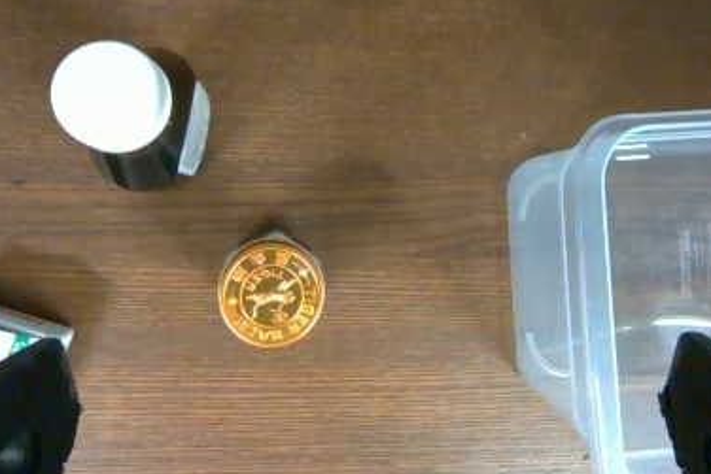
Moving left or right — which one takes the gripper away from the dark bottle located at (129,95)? right
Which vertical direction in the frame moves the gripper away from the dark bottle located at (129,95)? down
